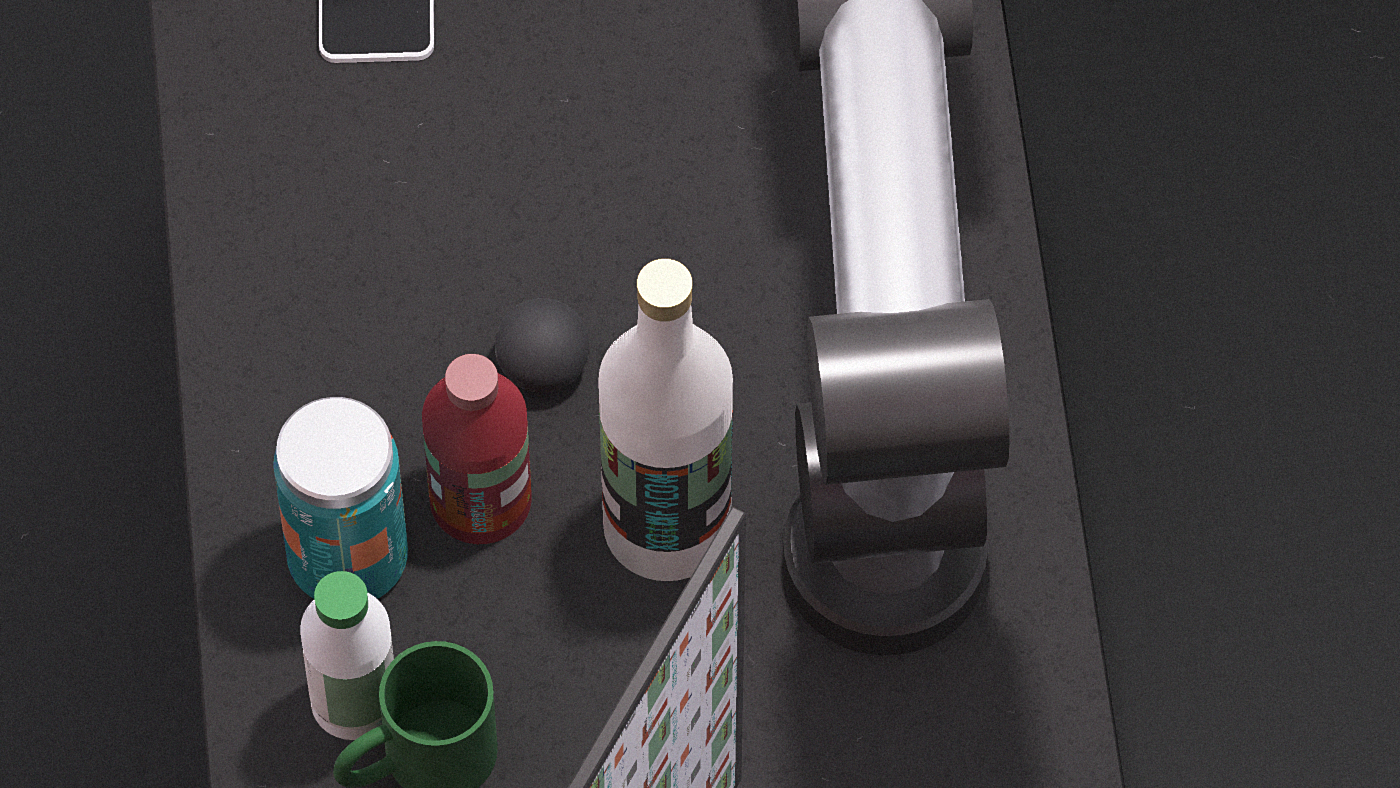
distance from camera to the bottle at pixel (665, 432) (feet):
10.6
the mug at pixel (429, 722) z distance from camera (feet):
11.0
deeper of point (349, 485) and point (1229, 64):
point (1229, 64)
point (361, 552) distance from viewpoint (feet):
11.0
